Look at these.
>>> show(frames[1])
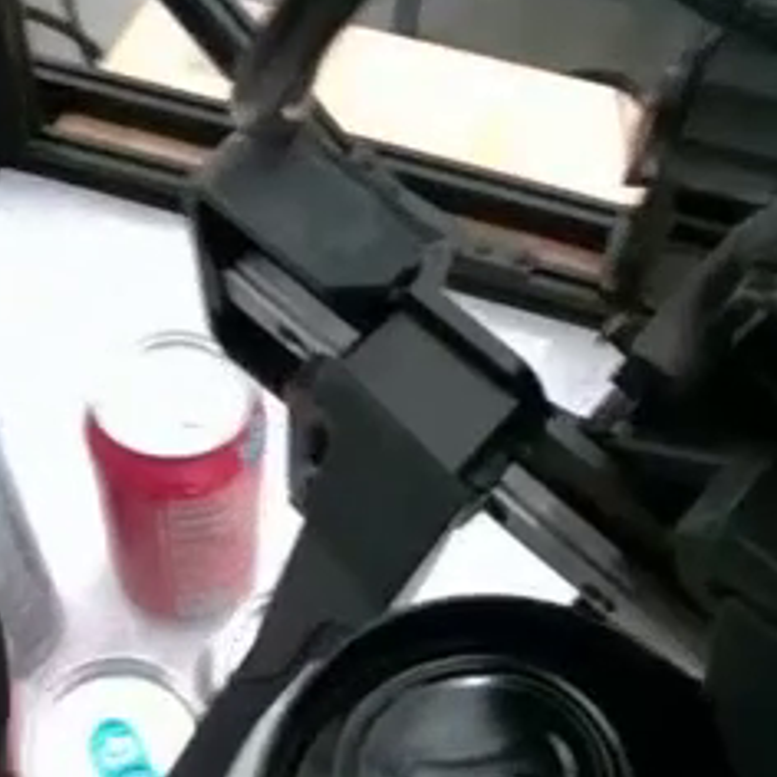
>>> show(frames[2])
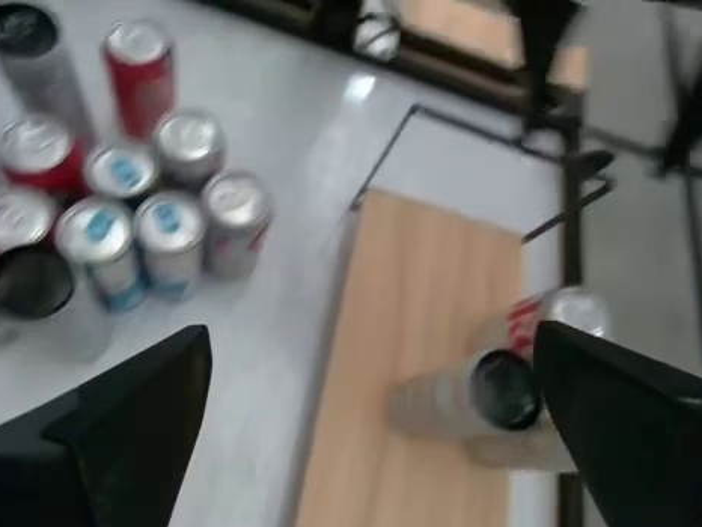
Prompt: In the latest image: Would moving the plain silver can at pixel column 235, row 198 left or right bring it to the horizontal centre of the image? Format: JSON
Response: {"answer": "right"}

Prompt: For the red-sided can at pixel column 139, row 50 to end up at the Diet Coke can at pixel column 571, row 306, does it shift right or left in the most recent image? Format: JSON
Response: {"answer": "right"}

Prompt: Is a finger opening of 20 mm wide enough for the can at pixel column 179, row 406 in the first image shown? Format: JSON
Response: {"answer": false}

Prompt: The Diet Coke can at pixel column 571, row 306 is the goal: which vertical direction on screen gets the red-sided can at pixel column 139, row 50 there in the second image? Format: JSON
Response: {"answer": "down"}

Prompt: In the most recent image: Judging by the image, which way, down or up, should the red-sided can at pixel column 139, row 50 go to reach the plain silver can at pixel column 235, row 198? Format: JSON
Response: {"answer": "down"}

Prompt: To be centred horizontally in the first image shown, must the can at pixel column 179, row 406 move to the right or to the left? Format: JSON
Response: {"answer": "right"}

